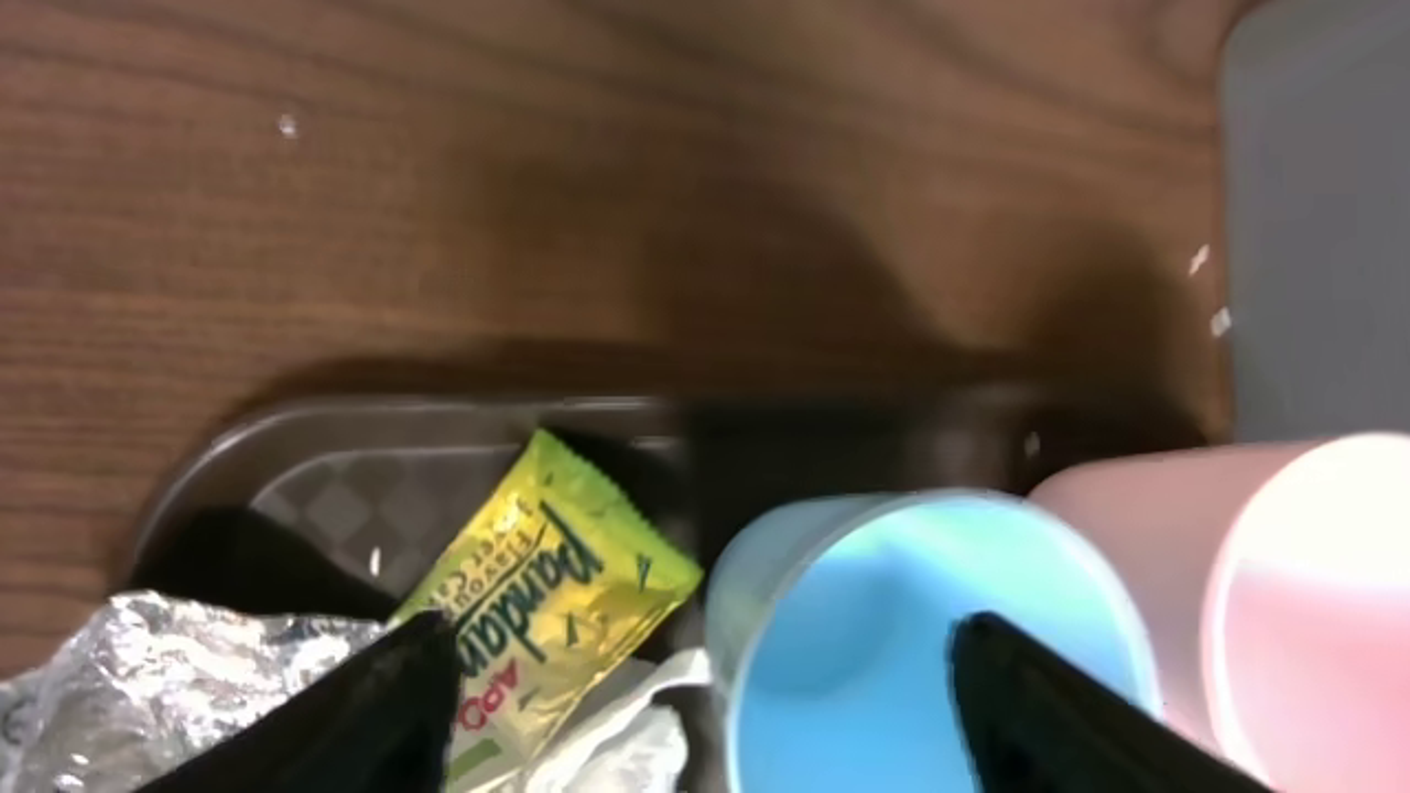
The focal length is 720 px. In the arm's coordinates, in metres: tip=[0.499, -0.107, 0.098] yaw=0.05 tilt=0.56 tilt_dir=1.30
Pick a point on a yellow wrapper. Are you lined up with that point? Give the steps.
Yellow wrapper: at (551, 600)
Spot straight below the gripper: (641, 562)
Gap right in the image ≈ -0.020 m
Gap up in the image ≈ -0.009 m
Image right, in the arm's axes = (cos(yaw), sin(yaw)) = (cos(0.05), sin(0.05)) = (0.999, 0.050)
Image up, in the arm's axes = (-sin(yaw), cos(yaw)) = (-0.050, 0.999)
Move = gap right × image right + gap up × image up = -0.020 × (0.999, 0.050) + (-0.009) × (-0.050, 0.999) = (-0.020, -0.010) m
New position = tip + move = (0.499, -0.107) + (-0.020, -0.010) = (0.479, -0.117) m
Distance to move = √((-0.020)² + (-0.010)²) = 0.022 m
Lined up (within 0.02 m)? 0.022 ≥ 0.02, so no
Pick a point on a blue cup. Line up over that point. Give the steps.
Blue cup: at (926, 648)
Spot straight below the gripper: (641, 562)
Gap right in the image ≈ 0.069 m
Gap up in the image ≈ -0.020 m
Image right, in the arm's axes = (cos(yaw), sin(yaw)) = (cos(0.05), sin(0.05)) = (0.999, 0.050)
Image up, in the arm's axes = (-sin(yaw), cos(yaw)) = (-0.050, 0.999)
Move = gap right × image right + gap up × image up = 0.069 × (0.999, 0.050) + (-0.020) × (-0.050, 0.999) = (0.070, -0.017) m
New position = tip + move = (0.499, -0.107) + (0.070, -0.017) = (0.569, -0.124) m
Distance to move = √(0.070² + (-0.017)²) = 0.072 m
Lined up to begin with (within 0.02 m)? 0.072 ≥ 0.02, so no
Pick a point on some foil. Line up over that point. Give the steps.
Foil: at (179, 683)
Spot straight below the gripper: (641, 562)
Gap right in the image ≈ -0.097 m
Gap up in the image ≈ -0.023 m
Image right, in the arm's axes = (cos(yaw), sin(yaw)) = (cos(0.05), sin(0.05)) = (0.999, 0.050)
Image up, in the arm's axes = (-sin(yaw), cos(yaw)) = (-0.050, 0.999)
Move = gap right × image right + gap up × image up = -0.097 × (0.999, 0.050) + (-0.023) × (-0.050, 0.999) = (-0.096, -0.028) m
New position = tip + move = (0.499, -0.107) + (-0.096, -0.028) = (0.403, -0.135) m
Distance to move = √((-0.096)² + (-0.028)²) = 0.100 m
Lined up to begin with (within 0.02 m)? 0.100 ≥ 0.02, so no
